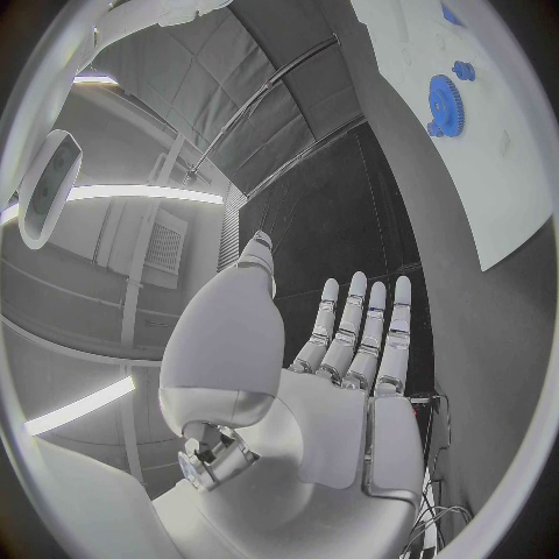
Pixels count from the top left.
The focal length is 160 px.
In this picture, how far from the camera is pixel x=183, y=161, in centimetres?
approx. 228.8cm
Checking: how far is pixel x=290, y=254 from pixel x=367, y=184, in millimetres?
approx. 572mm
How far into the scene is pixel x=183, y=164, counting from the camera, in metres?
approx. 2.290m
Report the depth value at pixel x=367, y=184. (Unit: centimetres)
approx. 75.1cm
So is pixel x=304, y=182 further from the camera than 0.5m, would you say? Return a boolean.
true
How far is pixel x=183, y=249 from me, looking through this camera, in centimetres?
approx. 212.9cm
